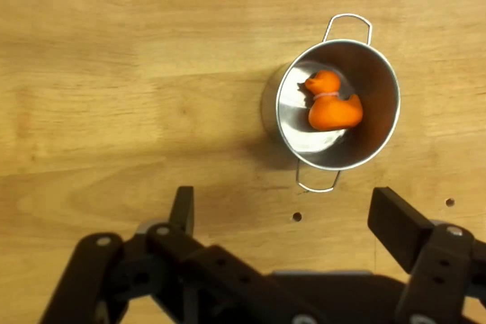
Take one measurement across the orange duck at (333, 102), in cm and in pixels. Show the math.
True span ≈ 5.4 cm
Endpoints: (330, 71), (337, 129)
Apparent span = sqrt((337 - 330)^2 + (129 - 71)^2) = 58 px
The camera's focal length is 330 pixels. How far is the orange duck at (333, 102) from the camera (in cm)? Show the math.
Distance = focal length * true span / apparent span = 330 * 5.4 / 58 = 30.7 cm
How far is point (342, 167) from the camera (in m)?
0.250
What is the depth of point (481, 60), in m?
0.314
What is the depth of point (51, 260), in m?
0.313
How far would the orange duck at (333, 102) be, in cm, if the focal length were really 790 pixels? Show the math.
Distance = focal length * true span / apparent span = 790 * 5.4 / 58 = 73.6 cm
